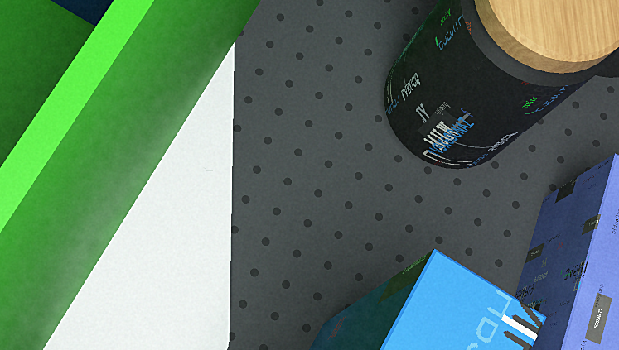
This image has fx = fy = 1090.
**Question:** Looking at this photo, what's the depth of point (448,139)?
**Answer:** 18.2 inches

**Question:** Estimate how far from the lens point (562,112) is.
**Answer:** 20.5 inches

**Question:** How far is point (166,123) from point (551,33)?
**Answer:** 5.9 inches

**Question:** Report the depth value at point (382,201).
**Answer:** 19.3 inches

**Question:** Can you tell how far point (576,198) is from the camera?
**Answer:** 18.1 inches

